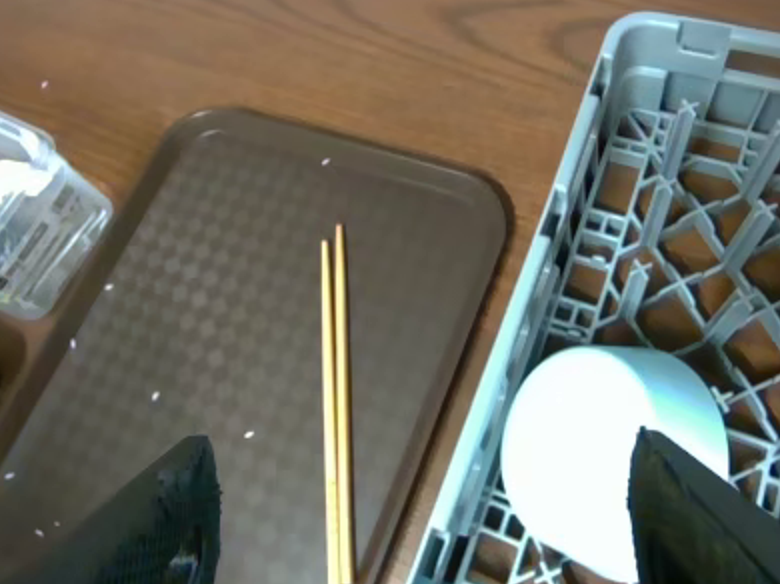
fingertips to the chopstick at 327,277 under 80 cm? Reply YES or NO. YES.
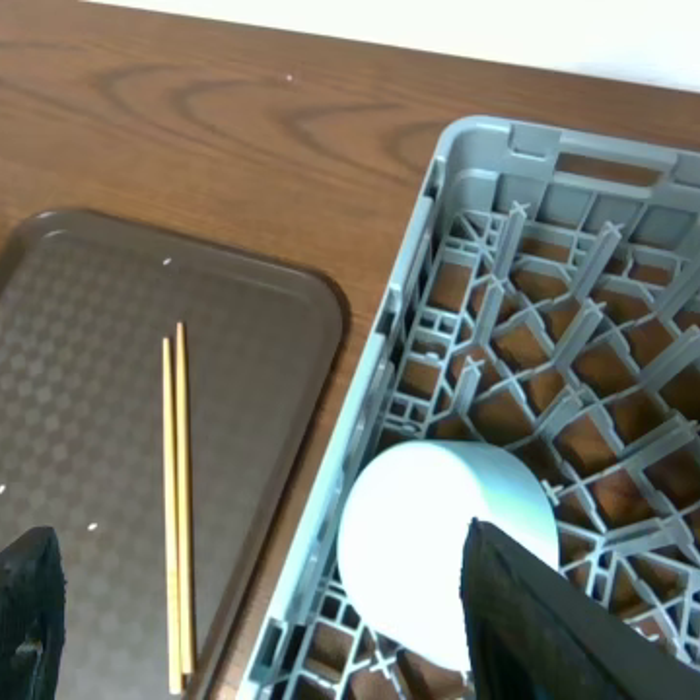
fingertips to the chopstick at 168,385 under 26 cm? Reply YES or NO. NO.
